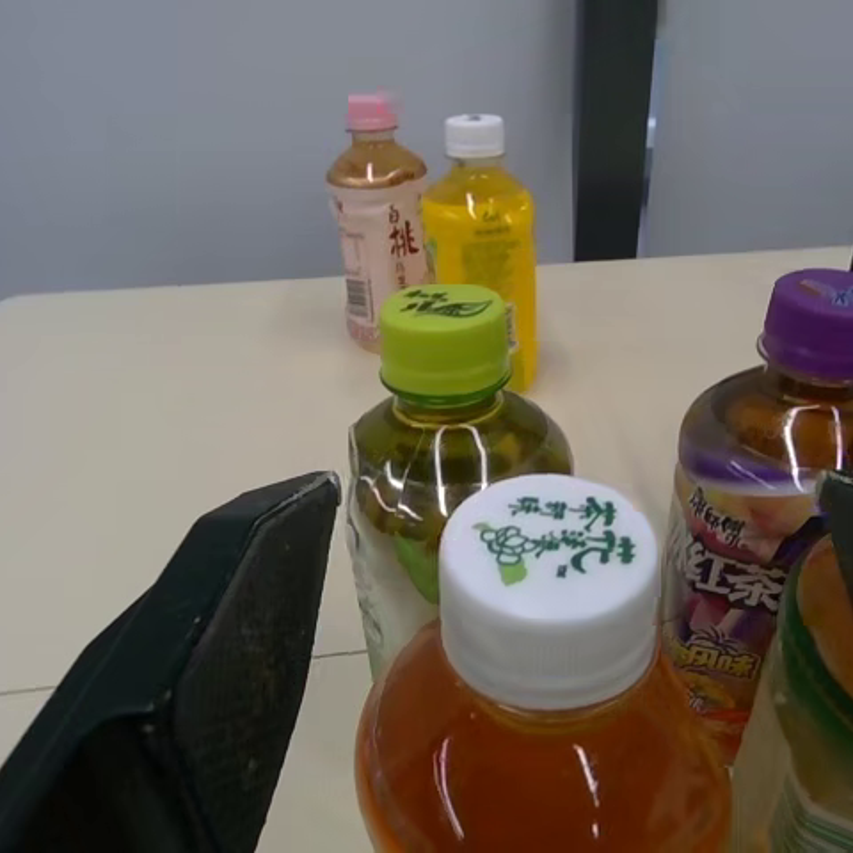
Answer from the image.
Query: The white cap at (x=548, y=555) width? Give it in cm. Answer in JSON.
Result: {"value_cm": 2.7}
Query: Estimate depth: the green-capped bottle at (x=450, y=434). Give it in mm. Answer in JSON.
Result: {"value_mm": 160}
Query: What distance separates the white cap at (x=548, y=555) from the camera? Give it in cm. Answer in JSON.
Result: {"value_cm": 8.9}
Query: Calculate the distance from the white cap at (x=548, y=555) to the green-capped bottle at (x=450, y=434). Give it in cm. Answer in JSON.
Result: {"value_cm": 7.5}
